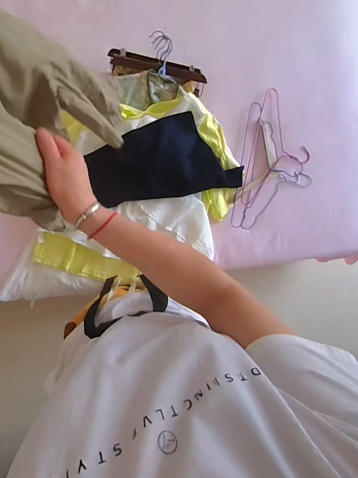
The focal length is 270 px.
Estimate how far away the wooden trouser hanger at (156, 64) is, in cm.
89.0
